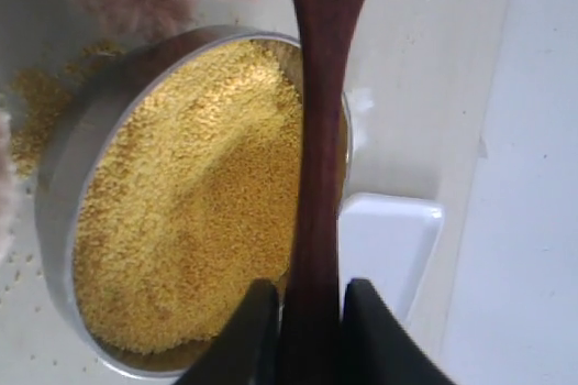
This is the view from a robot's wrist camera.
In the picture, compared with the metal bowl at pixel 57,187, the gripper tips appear lower.
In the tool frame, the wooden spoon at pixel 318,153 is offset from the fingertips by 1 mm right, 40 mm up and 3 mm back.
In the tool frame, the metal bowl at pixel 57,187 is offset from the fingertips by 76 mm left, 11 mm up and 52 mm forward.
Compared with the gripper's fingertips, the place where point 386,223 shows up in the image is higher.
